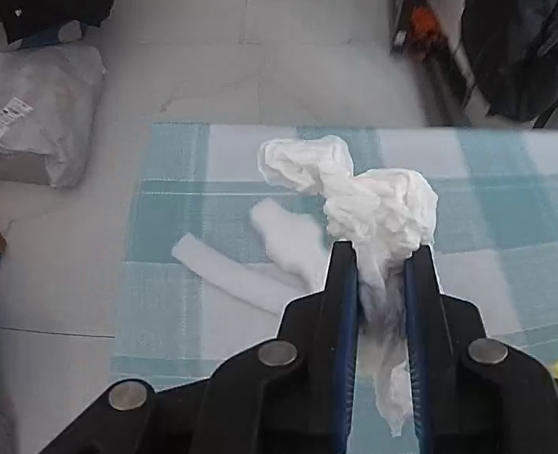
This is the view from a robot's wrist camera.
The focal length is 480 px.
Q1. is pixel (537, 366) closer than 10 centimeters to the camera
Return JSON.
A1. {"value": true}

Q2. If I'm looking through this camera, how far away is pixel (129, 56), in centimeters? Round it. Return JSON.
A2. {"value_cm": 114}

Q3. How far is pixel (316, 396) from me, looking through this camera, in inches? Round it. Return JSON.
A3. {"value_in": 3}

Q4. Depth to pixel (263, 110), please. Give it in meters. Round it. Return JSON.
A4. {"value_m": 1.04}

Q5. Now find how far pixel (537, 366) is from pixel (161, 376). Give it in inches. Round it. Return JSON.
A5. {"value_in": 10}

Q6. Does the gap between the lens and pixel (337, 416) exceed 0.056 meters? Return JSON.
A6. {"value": true}

